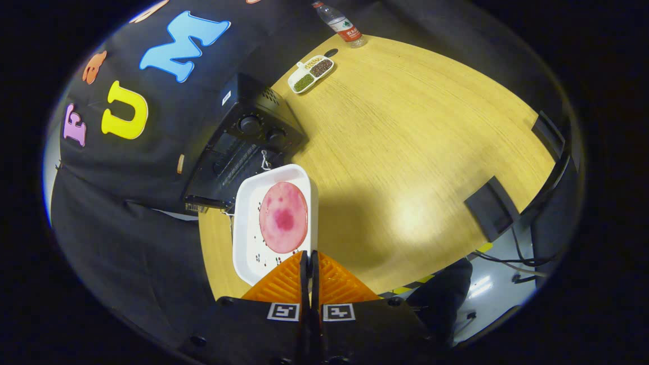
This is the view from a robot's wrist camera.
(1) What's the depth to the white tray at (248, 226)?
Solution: 8.9 inches.
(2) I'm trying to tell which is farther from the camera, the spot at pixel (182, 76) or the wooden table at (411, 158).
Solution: The spot at pixel (182, 76).
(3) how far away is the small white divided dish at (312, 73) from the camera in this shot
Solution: 17.3 inches.
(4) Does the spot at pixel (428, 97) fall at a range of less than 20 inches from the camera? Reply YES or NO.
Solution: YES.
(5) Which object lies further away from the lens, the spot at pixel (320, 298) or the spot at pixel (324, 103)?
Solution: The spot at pixel (324, 103).
